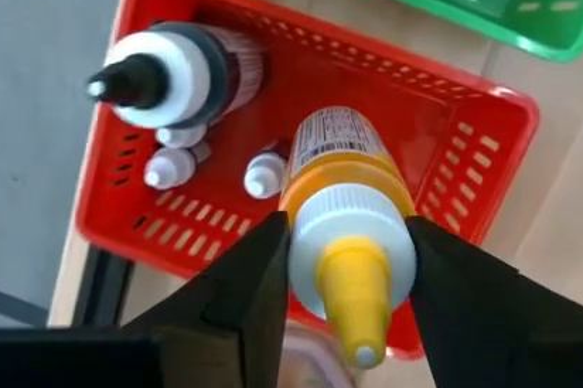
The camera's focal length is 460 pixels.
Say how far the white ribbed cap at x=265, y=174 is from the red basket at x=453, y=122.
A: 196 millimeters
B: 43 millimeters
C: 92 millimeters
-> C
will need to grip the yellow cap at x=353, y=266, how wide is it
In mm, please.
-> 11 millimeters
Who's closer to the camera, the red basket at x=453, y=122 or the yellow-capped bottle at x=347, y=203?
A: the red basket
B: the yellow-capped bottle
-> B
